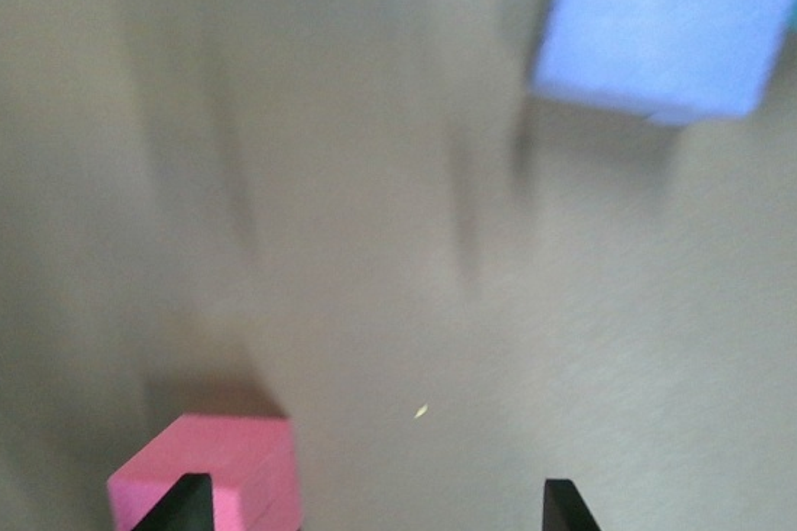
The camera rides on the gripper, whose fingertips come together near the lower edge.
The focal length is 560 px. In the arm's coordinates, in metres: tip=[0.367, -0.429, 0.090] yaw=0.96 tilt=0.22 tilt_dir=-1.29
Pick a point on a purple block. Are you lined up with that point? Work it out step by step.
Purple block: pixel (664, 22)
Going straight down, the gripper lands at: (422, 374)
Error right in the picture: about 0.078 m
Error up in the picture: about 0.134 m
Picture right, in the arm's axes = (cos(yaw), sin(yaw)) = (cos(0.96), sin(0.96)) = (0.574, 0.819)
Picture up, in the arm's axes = (-sin(yaw), cos(yaw)) = (-0.819, 0.574)
Move = error right * picture right + error up * picture up = 0.078 * (0.574, 0.819) + 0.134 * (-0.819, 0.574) = (-0.065, 0.141) m
Goal = tip + move = (0.367, -0.429) + (-0.065, 0.141) = (0.302, -0.288) m
Distance to move = sqrt((-0.065)^2 + 0.141^2) = 0.155 m
Lined up (within 0.02 m)? 0.155 >= 0.02, so no
